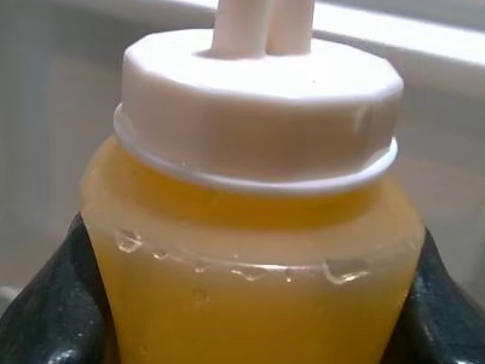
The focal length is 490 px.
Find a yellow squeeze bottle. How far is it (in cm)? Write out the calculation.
Pixel: (257, 240)
Endpoints: (82, 213), (386, 170)
Size in pixels = √((386 - 82)² + (213 - 170)²) = 307 px
True size ≈ 4.0 cm
Distance = focal length · true size / size in pixels = 490 · 4.0 / 307 = 6.4 cm
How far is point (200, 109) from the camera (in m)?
0.06
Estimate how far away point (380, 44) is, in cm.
13.5
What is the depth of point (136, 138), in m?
0.06
